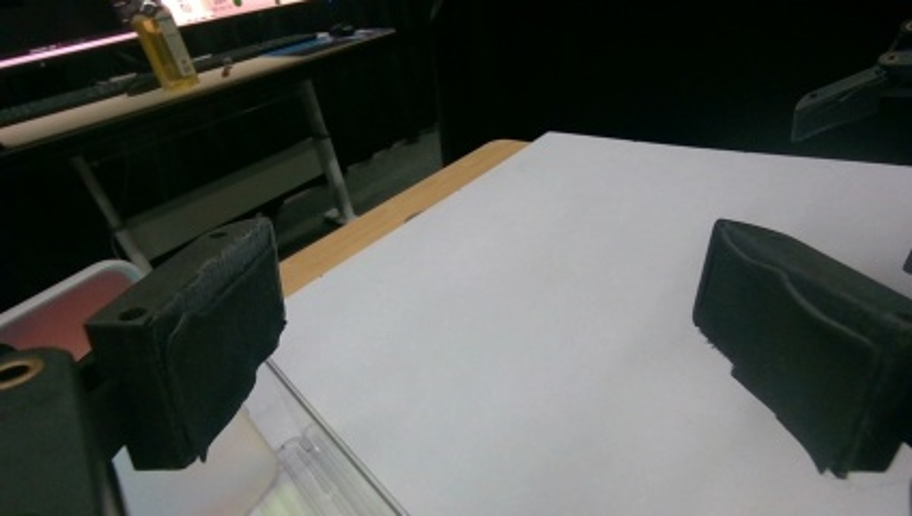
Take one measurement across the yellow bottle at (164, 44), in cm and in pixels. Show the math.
True size ≈ 7.7 cm
Endpoints: (147, 53), (179, 38)
Apparent size = √((179 − 147)² + (53 − 38)²) = 35 px
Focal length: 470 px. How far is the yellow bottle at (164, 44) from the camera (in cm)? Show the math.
Depth = focal length × true size ÷ apparent size = 470 × 7.7 ÷ 35 = 103.4 cm
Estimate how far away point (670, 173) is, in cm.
50.6
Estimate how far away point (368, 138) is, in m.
2.431
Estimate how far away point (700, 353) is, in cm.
29.5
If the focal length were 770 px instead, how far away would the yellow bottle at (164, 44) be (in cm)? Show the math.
Depth = focal length × true size ÷ apparent size = 770 × 7.7 ÷ 35 = 169.4 cm
